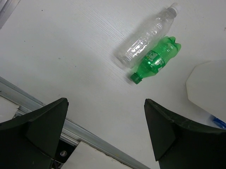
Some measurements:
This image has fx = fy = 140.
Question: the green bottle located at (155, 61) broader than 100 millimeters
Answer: no

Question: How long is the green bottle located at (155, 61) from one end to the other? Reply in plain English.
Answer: I make the green bottle located at (155, 61) about 157 millimeters.

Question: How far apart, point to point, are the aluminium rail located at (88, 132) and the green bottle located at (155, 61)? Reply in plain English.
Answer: 295 millimeters

